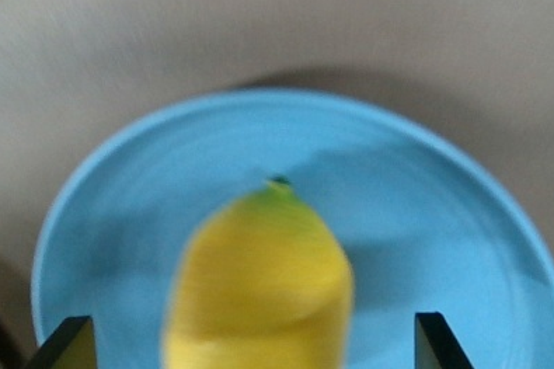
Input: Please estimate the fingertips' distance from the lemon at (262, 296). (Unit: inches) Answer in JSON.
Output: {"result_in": 0.3}
